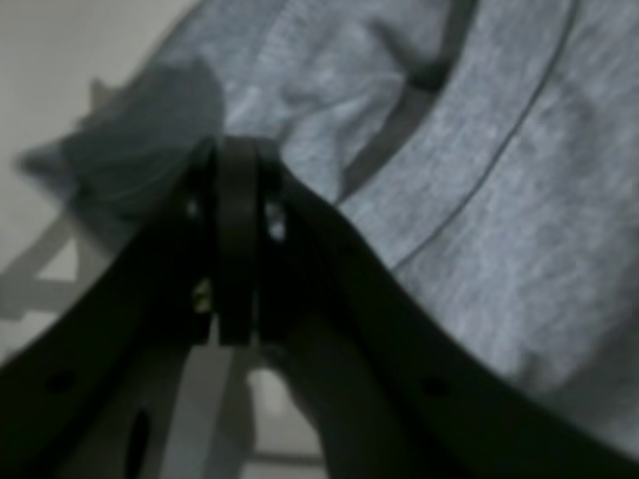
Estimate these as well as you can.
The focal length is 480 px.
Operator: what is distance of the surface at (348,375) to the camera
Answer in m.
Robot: Around 0.071 metres.
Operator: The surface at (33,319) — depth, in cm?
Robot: Its depth is about 16.9 centimetres.
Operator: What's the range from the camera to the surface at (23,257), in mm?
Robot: I'd say 165 millimetres.
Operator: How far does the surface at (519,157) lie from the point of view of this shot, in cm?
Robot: It's about 16.5 centimetres away.
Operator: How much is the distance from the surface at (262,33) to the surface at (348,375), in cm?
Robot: Looks like 11.8 centimetres.
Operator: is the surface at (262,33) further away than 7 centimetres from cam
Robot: Yes.
